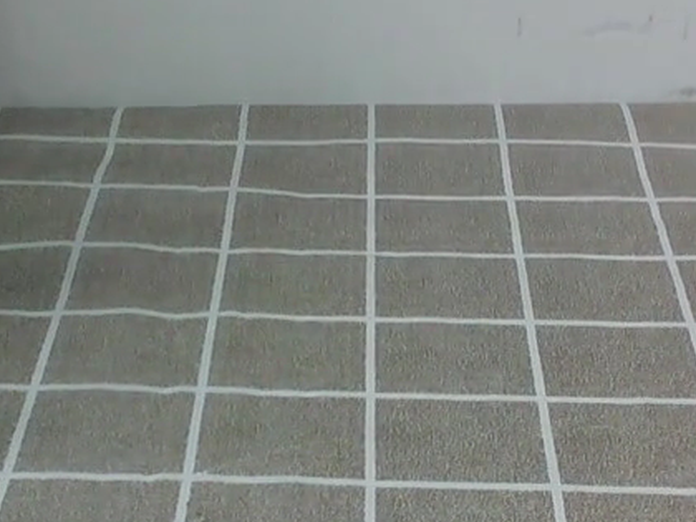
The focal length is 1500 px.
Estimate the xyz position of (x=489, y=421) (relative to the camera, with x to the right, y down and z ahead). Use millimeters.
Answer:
(40, 45, 421)

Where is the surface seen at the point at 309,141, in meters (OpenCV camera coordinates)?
(-0.015, -0.044, 0.566)

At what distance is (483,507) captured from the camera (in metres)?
0.389

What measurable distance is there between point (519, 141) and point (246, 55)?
0.362 feet

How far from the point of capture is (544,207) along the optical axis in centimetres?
52.6

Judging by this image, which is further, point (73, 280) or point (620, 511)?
point (73, 280)

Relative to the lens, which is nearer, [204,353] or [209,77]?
[204,353]

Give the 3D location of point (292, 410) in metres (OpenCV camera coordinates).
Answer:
(-0.016, 0.042, 0.421)

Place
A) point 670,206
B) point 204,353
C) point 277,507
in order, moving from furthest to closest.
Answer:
point 670,206 > point 204,353 > point 277,507

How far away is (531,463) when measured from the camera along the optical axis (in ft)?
1.333

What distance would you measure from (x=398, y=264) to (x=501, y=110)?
124 mm

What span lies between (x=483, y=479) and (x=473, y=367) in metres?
0.051

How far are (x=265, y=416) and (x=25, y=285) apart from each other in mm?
102

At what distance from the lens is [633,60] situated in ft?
1.951

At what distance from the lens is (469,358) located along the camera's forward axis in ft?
1.467

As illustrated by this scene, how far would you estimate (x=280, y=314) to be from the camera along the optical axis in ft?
1.523

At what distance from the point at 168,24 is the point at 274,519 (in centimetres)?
25.5

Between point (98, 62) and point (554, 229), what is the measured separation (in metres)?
0.192

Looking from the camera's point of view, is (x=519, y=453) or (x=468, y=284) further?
(x=468, y=284)

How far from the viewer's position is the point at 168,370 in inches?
17.19

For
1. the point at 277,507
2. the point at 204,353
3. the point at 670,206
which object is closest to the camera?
the point at 277,507

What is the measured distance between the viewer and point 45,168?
0.540 m

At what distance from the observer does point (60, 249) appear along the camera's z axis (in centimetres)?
49.3
